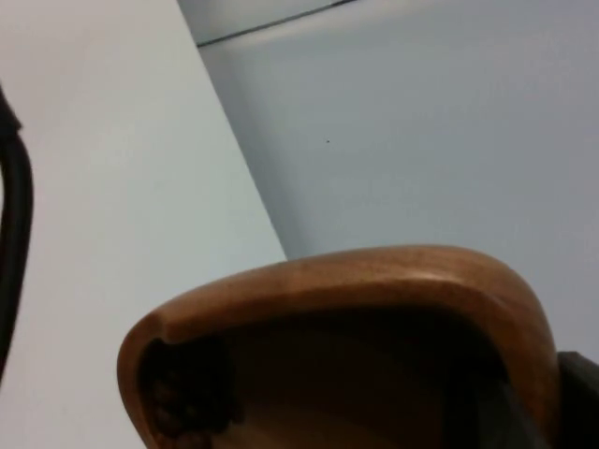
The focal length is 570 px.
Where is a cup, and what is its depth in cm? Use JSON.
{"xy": [346, 354], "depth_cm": 13.0}
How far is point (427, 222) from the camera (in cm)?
51.9
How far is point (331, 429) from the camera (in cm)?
13.7
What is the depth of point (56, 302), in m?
0.388
